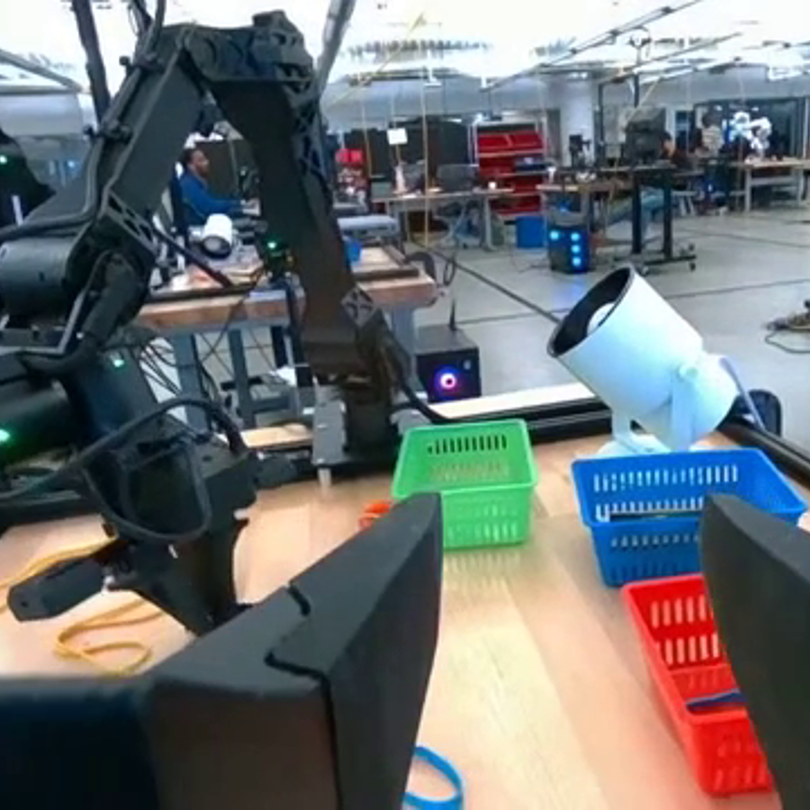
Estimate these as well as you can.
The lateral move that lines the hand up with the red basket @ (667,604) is 8 centimeters to the right.
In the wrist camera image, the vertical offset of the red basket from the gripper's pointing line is 20 centimeters down.
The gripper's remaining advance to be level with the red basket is 26 centimeters.
